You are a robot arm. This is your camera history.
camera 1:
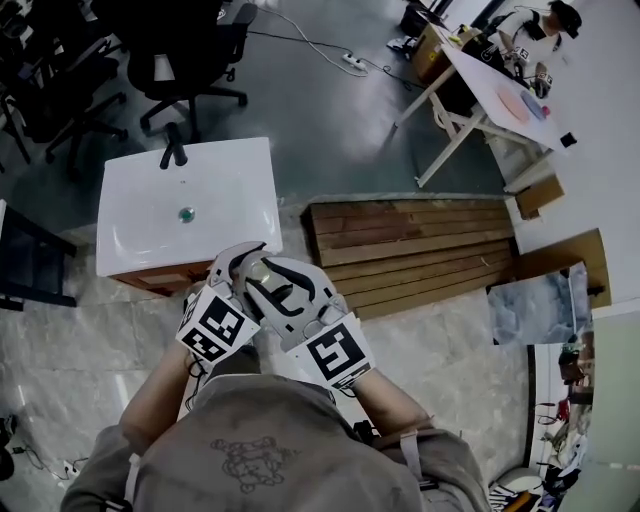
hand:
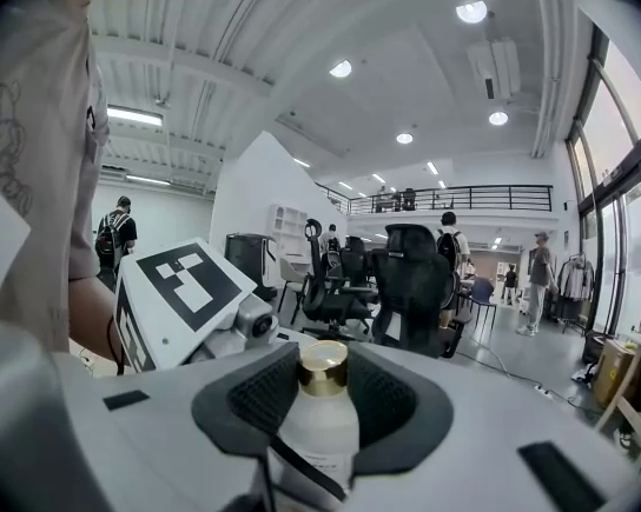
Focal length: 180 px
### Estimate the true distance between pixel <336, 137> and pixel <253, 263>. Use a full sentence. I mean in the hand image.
The straight-line distance between pixel <336, 137> and pixel <253, 263> is 5.86m.

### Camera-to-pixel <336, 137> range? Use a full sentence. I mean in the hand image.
The distance between the lens and pixel <336, 137> is 5.94m.

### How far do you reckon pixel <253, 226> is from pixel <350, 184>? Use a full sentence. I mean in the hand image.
The distance separating pixel <253, 226> and pixel <350, 184> is roughly 5.42m.

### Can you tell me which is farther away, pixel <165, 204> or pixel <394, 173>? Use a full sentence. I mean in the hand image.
Of pixel <165, 204> and pixel <394, 173>, the camera is farther from pixel <394, 173>.

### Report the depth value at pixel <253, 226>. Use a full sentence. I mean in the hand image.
Pixel <253, 226> has a depth from the camera of 3.45m.

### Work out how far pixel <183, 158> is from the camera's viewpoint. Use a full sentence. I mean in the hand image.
The z-distance from the camera to pixel <183, 158> is 3.06m.

